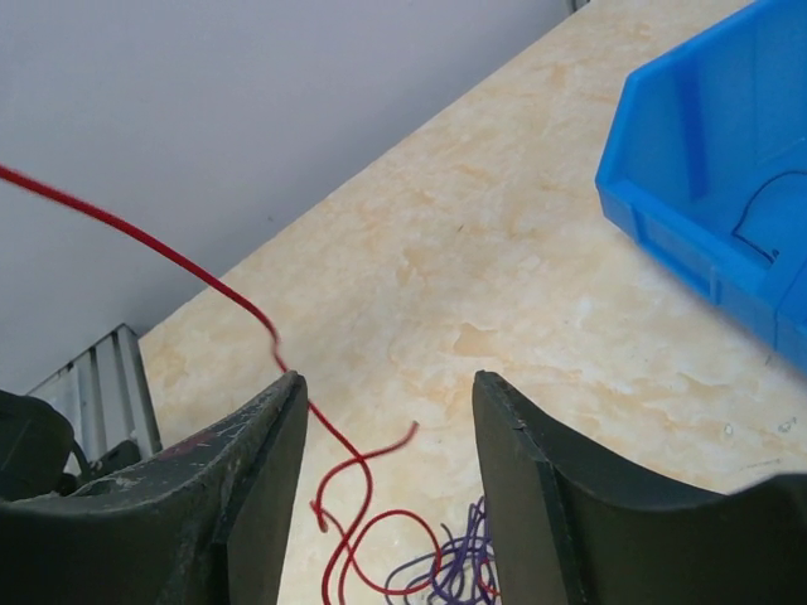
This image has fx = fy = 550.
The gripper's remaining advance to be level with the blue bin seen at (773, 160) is 23.7 centimetres.
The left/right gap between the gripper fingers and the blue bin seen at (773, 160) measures 25.8 centimetres right.
